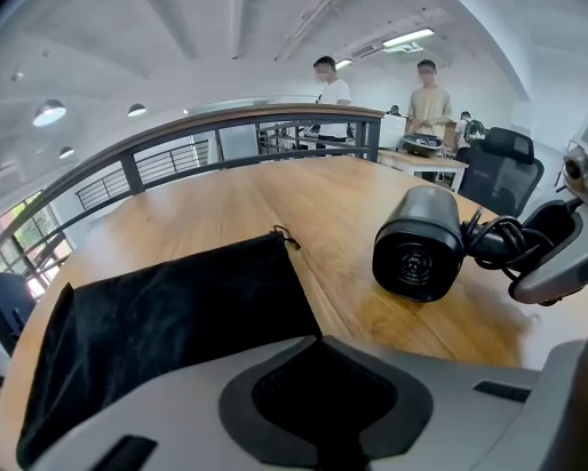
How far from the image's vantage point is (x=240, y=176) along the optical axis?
0.524m

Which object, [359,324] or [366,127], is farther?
[366,127]

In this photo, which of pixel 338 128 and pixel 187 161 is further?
pixel 187 161

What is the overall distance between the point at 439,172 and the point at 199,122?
151.3 centimetres

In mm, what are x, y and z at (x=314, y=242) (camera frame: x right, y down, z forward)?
(24, 9, 208)

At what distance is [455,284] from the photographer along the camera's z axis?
0.421ft

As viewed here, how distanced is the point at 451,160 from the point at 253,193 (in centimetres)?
163.0

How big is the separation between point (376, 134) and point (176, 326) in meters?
1.147

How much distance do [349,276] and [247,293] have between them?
95 millimetres

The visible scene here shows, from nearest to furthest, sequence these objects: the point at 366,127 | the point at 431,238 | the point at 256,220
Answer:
the point at 431,238, the point at 256,220, the point at 366,127

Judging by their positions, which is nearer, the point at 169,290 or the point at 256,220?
the point at 169,290

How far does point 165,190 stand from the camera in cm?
53.3

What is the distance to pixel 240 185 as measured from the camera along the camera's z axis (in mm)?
442

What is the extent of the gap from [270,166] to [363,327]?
0.618 metres

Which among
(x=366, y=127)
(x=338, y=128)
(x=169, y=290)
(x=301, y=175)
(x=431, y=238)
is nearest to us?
(x=431, y=238)

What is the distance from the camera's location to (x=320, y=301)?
0.138 m

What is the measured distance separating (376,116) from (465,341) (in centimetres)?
108.3

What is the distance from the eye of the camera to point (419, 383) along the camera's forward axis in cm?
3.9

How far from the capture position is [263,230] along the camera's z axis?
243 millimetres

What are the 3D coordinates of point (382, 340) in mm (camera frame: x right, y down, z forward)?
(63, 76, 102)

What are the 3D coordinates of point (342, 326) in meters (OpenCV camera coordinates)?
(0.036, 0.069, 0.116)

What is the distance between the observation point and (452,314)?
10.3 cm

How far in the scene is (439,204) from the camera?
12.4cm
